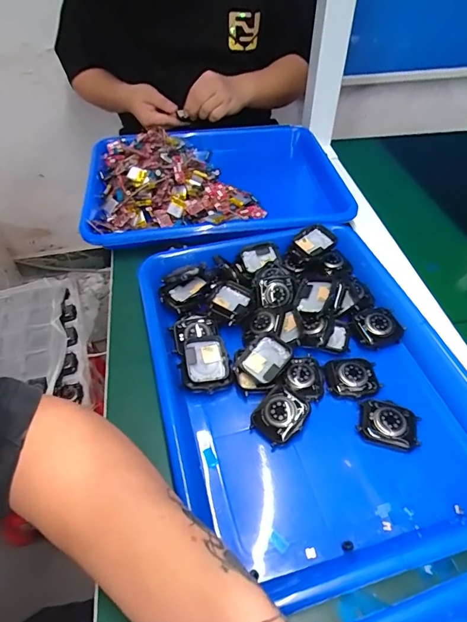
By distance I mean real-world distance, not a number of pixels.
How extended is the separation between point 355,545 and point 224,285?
0.800 feet

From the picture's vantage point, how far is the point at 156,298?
40.7cm

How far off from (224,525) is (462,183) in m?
0.74

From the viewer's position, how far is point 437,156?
2.322ft

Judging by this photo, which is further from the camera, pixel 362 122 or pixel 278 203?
pixel 362 122

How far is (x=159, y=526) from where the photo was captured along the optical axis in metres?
0.23

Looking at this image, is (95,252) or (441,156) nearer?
(441,156)

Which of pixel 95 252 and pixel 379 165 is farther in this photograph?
pixel 95 252

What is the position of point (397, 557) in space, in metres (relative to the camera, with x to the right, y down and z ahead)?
(0.102, 0.152, 0.248)

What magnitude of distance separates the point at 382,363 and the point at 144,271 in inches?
9.95

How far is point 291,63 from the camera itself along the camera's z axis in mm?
779

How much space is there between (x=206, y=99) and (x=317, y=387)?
586 millimetres

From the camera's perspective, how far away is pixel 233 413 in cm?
33.8

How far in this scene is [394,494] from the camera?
0.29 meters

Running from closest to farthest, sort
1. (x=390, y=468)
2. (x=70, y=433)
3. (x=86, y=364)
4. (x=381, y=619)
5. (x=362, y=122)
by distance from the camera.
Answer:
(x=381, y=619) → (x=70, y=433) → (x=390, y=468) → (x=86, y=364) → (x=362, y=122)

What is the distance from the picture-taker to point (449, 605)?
0.777 feet

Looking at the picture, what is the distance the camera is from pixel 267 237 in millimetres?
451

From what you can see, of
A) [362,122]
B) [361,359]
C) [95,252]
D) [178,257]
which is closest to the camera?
[361,359]

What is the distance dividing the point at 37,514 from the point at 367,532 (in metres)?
0.22

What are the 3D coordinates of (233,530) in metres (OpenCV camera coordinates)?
(0.000, 0.153, 0.280)

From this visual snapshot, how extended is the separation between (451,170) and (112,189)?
1.962ft

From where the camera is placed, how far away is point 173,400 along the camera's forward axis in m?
0.34

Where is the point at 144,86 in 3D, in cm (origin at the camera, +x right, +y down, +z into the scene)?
(-16.7, -42.3, 75.8)
